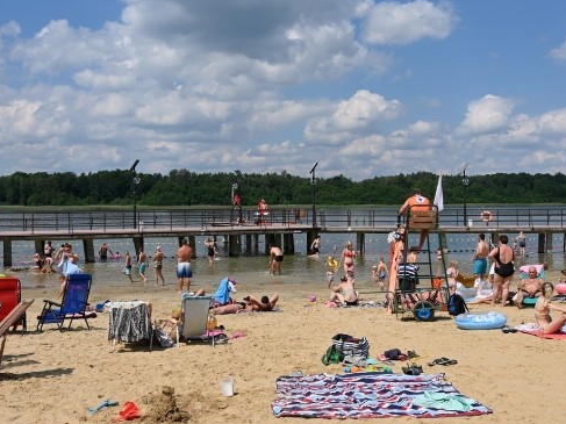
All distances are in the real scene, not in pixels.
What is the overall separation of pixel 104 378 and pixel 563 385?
447 centimetres

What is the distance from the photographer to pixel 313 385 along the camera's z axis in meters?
6.56

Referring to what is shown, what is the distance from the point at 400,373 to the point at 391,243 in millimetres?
5272

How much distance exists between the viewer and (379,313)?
11753 millimetres

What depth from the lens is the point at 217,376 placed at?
23.2 ft

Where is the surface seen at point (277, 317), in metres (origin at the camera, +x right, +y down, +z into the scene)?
(-0.10, 1.76, 11.55)

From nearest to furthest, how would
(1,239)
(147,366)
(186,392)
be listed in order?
1. (186,392)
2. (147,366)
3. (1,239)

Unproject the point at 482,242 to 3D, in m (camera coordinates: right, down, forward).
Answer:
(4.40, 0.67, 15.34)

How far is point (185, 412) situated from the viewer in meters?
5.72

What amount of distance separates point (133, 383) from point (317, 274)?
1713 cm

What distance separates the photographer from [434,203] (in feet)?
34.9

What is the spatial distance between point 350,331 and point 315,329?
1.91 ft

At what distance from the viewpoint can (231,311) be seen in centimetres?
1217

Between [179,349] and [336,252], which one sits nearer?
[179,349]

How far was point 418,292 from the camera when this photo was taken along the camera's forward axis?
37.4 ft

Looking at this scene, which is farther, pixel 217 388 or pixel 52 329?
pixel 52 329

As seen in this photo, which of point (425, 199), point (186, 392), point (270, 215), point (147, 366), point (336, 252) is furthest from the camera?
point (270, 215)

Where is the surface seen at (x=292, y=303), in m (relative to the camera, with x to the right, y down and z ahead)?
(0.19, 1.87, 14.15)

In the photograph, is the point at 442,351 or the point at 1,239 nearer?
the point at 442,351

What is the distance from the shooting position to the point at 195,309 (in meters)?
8.90

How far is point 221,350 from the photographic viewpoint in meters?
8.56

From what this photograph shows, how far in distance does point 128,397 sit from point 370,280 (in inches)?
624

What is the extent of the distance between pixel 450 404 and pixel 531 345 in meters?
3.10
